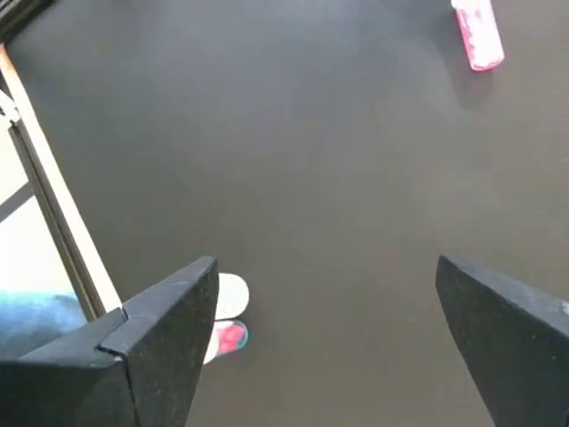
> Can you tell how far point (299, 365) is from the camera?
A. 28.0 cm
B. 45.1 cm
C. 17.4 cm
A.
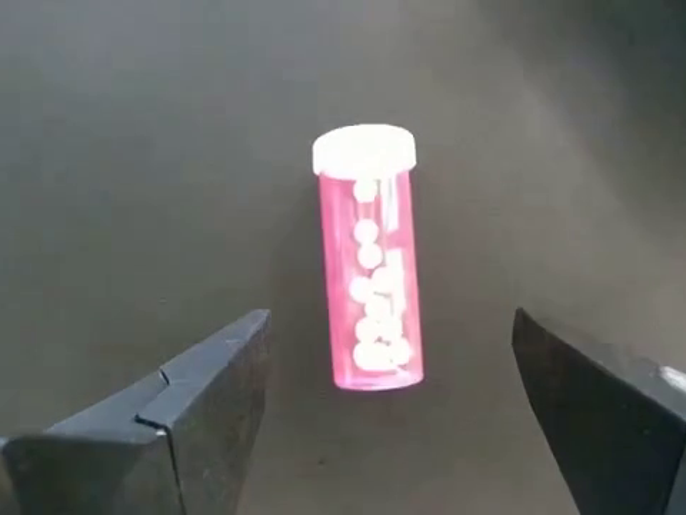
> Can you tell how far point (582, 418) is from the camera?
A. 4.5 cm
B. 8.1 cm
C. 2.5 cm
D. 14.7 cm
B.
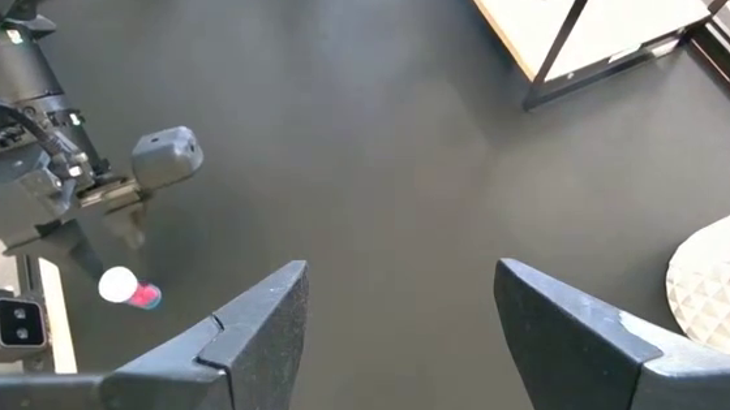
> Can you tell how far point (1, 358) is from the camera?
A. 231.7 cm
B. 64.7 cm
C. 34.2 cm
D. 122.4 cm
C.
